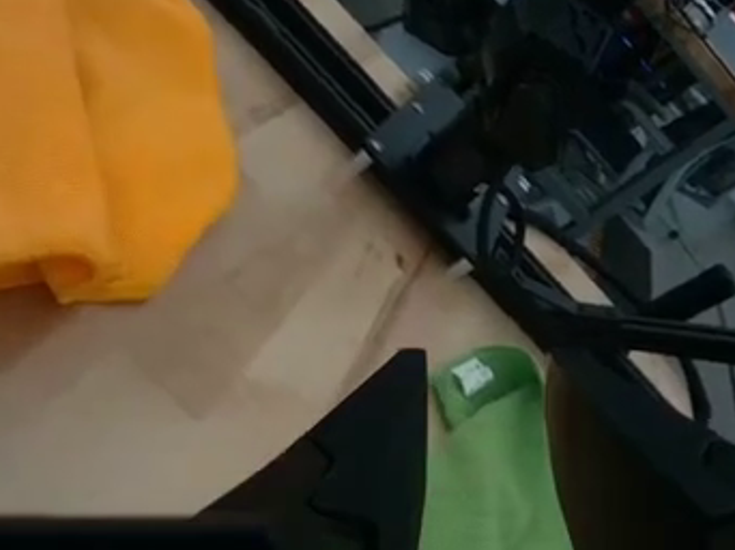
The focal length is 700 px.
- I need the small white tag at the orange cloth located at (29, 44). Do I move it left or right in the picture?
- Left
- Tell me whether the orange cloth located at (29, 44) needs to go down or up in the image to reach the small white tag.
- Down
